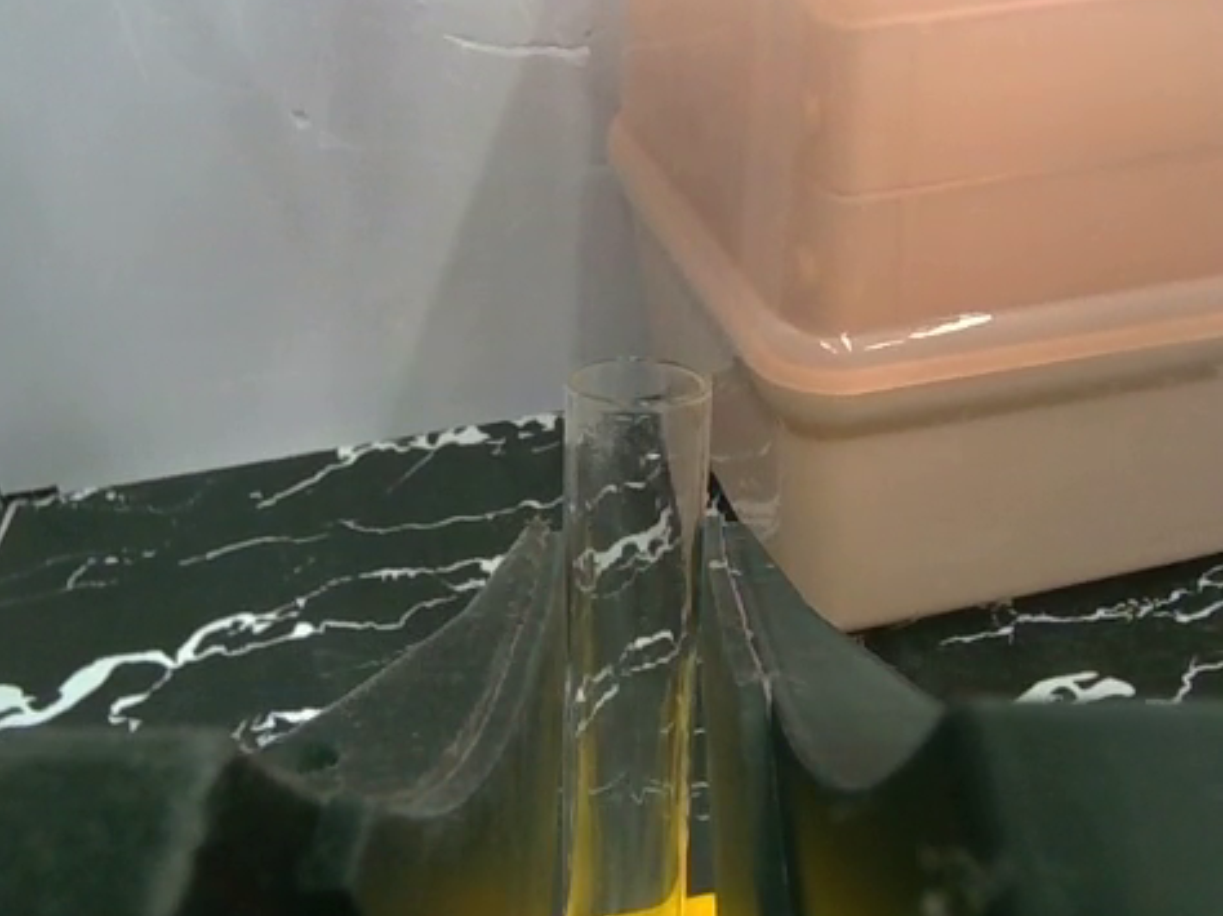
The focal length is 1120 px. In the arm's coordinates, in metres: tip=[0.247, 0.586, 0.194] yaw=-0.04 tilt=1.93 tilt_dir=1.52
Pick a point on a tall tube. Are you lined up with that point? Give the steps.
Tall tube: pixel (638, 403)
Spot straight below the gripper: (592, 535)
Gap right in the picture ≈ 0.007 m
Gap up in the picture ≈ -0.005 m (measured parallel to the ground, though from here the point appears above the landing spot)
Picture right, in the arm's axes = (cos(yaw), sin(yaw)) = (cos(-0.04), sin(-0.04)) = (0.999, -0.040)
Picture up, in the arm's axes = (-sin(yaw), cos(yaw)) = (0.040, 0.999)
Move = gap right × picture right + gap up × picture up = 0.007 × (0.999, -0.040) + (-0.005) × (0.040, 0.999) = (0.007, -0.005) m
Goal = tip + move = (0.247, 0.586) + (0.007, -0.005) = (0.254, 0.581) m
Distance to move = √(0.007² + (-0.005)²) = 0.009 m
Lined up (within 0.02 m)? 0.009 < 0.02, so yes
